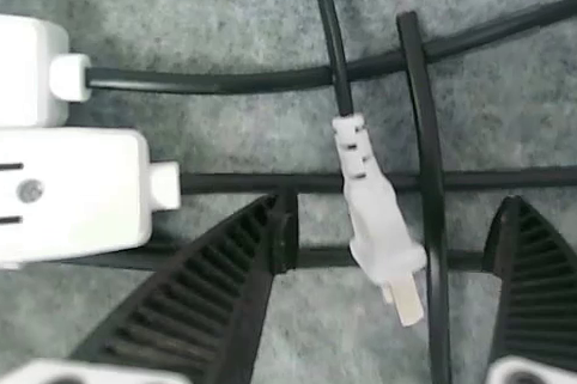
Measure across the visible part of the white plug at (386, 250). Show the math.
Physical span ≈ 5.0 cm
Edge pixels: (335, 136), (418, 319)
Span in the image = sqrt((418 - 335)^2 + (319 - 136)^2) = 201 px
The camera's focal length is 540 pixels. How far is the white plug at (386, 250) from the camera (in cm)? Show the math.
Depth = focal length * physical span / span in the image = 540 * 5.0 / 201 = 13.4 cm
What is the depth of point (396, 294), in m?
0.13
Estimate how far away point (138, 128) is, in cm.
14.3
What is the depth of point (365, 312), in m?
0.15
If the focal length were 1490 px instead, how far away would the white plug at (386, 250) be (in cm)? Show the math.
Depth = focal length * physical span / span in the image = 1490 * 5.0 / 201 = 37.1 cm
